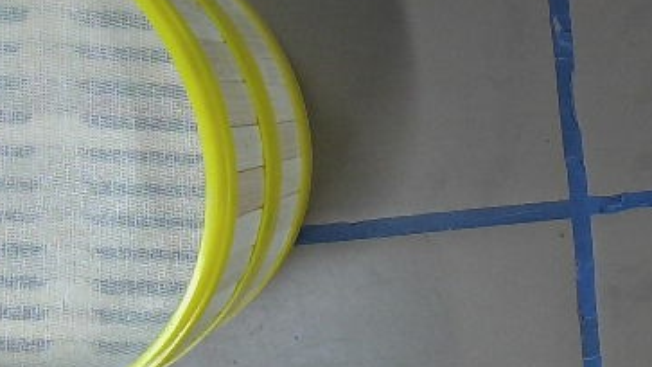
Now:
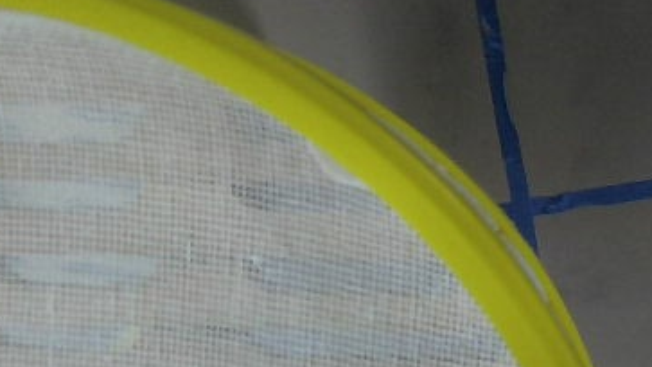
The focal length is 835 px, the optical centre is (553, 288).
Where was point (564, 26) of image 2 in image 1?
[634, 28]
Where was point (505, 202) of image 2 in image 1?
[563, 199]
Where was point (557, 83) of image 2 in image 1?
[623, 85]
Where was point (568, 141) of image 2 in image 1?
[630, 142]
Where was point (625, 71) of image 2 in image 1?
out of view
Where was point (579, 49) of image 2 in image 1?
[647, 52]
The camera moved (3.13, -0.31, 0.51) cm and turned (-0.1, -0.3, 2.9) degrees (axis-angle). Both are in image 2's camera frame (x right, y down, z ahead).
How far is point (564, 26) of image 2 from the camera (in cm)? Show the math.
In image 1: (634, 28)
Lens distortion: small
Corrected for the turn = (634, 28) rotated by (0.1, 0.3, -2.9) degrees = (625, 22)
Disparity in x = 625 - 564 = 61 px
Pixels from centre = 625 - 553 = 72 px
Depth = (focal length × move right - pixels from centre × move ahead) / disparity = (835 × 3.13 - 72 × 0.51) / 61 = (2613.55 - 36.72) / 61 = 2576.83 / 61 = 42.2 cm
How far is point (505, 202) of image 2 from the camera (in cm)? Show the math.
In image 1: (563, 199)
Lens distortion: small
Corrected for the turn = (563, 199) rotated by (0.1, 0.3, -2.9) degrees = (563, 197)
Disparity in x = 563 - 505 = 58 px
Pixels from centre = 563 - 553 = 10 px
Depth = (focal length × move right - pixels from centre × move ahead) / disparity = (835 × 3.13 - 10 × 0.51) / 58 = (2613.55 - 5.1) / 58 = 2608.45 / 58 = 45.0 cm
